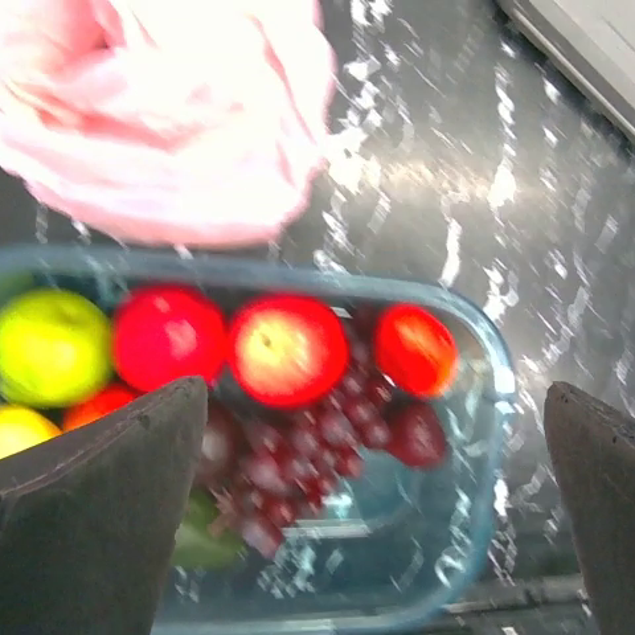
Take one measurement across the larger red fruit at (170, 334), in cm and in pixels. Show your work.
Actual span: about 6.6 cm
Edges: (114, 343), (224, 327)
Span in the image = sqrt((224 - 114)^2 + (343 - 327)^2) = 111 px
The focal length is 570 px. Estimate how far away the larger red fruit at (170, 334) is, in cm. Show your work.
Depth = focal length * actual span / span in the image = 570 * 6.6 / 111 = 33.9 cm
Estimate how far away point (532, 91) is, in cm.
43.1
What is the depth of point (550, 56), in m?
0.414
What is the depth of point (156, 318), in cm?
34.4
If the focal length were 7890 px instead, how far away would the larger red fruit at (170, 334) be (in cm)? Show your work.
Depth = focal length * actual span / span in the image = 7890 * 6.6 / 111 = 469.1 cm
